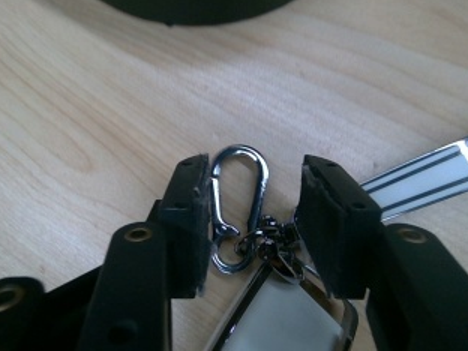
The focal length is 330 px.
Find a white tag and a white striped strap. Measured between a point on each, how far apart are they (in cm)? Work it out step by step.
White tag: pixel (279, 312), depth: about 11.0 cm
White striped strap: pixel (452, 171), depth: about 12.2 cm
Difference across the image: about 8.2 cm
Depth difference = 12.2 - 11.0 = 1.2 cm
Straight-line distance = sqrt(difference across the image^2 + depth difference^2) = sqrt(8.2^2 + 1.2^2) = 8.3 cm
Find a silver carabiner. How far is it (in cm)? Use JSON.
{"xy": [239, 197], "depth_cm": 12.2}
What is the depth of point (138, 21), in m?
0.14
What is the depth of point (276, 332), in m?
0.11
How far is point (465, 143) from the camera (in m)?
0.12
